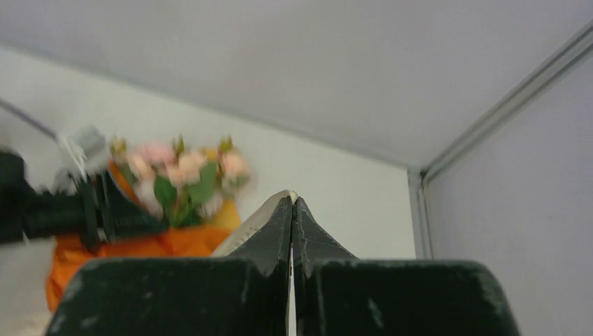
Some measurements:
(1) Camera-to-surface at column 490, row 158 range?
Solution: The distance from the camera to the surface at column 490, row 158 is 22.8 inches.
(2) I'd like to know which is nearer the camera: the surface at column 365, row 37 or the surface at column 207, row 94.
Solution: Of the surface at column 365, row 37 and the surface at column 207, row 94, the lower depth value goes to the surface at column 365, row 37.
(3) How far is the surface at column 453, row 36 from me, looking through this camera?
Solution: The range from the camera to the surface at column 453, row 36 is 19.1 inches.
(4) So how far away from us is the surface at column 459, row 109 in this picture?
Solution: The surface at column 459, row 109 is at a depth of 23.5 inches.
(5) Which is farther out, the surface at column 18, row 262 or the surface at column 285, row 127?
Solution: Of the surface at column 18, row 262 and the surface at column 285, row 127, the more remote from the camera is the surface at column 285, row 127.
